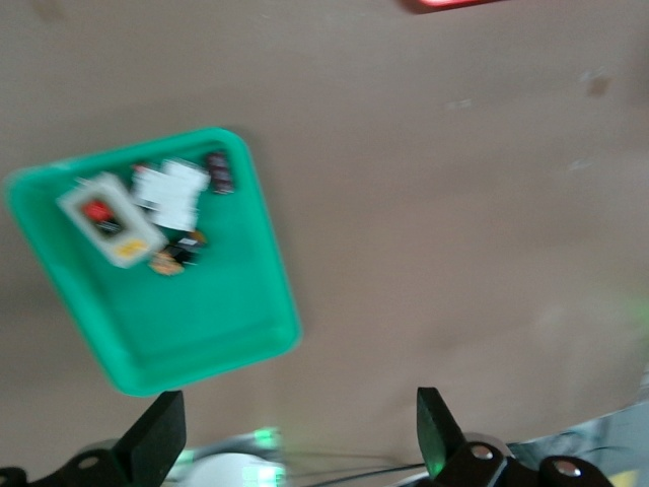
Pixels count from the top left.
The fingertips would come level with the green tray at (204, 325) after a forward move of 39.6cm.
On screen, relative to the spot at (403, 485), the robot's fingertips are higher.
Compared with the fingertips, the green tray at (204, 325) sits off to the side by 16.8cm left.
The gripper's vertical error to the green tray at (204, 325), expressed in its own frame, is 8.4cm down.
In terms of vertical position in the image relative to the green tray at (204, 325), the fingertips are further down.
